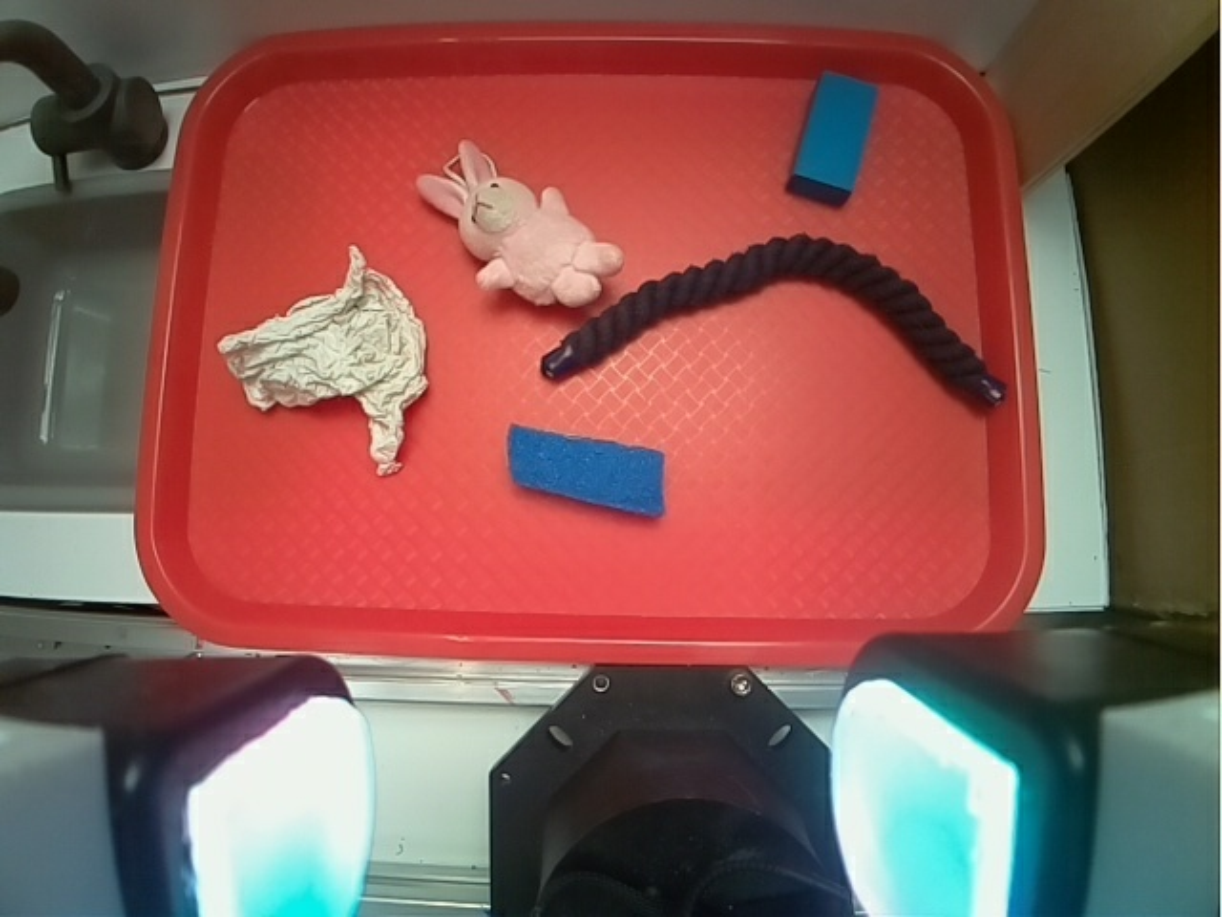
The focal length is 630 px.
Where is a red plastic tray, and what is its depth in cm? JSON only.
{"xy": [575, 595], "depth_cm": 27.8}
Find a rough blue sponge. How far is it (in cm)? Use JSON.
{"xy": [587, 470], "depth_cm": 27.0}
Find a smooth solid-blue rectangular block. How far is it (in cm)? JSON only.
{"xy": [833, 136], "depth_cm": 29.3}
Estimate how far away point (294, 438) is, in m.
0.288
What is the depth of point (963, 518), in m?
0.278
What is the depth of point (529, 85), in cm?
30.8
